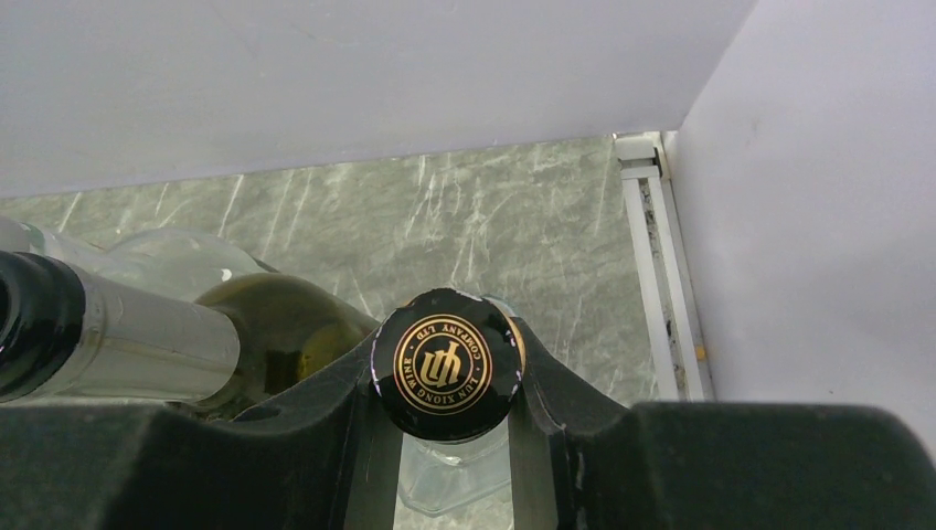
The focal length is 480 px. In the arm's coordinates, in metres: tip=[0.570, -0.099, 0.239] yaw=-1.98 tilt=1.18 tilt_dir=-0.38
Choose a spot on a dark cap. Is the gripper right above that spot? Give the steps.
Dark cap: pixel (446, 353)
Going straight down, the gripper lands at: (458, 322)
Gap right in the image ≈ 0.004 m
Gap up in the image ≈ -0.016 m
Image right, in the arm's axes = (cos(yaw), sin(yaw)) = (cos(-1.98), sin(-1.98)) = (-0.398, -0.917)
Image up, in the arm's axes = (-sin(yaw), cos(yaw)) = (0.917, -0.398)
Move = gap right · image right + gap up · image up = 0.004 · (-0.398, -0.917) + (-0.016) · (0.917, -0.398) = (-0.016, 0.003) m
Goal = tip + move = (0.570, -0.099) + (-0.016, 0.003) = (0.554, -0.096) m
Distance to move = √((-0.016)² + 0.003²) = 0.016 m
Lined up (within 0.02 m)? 0.016 < 0.02, so yes
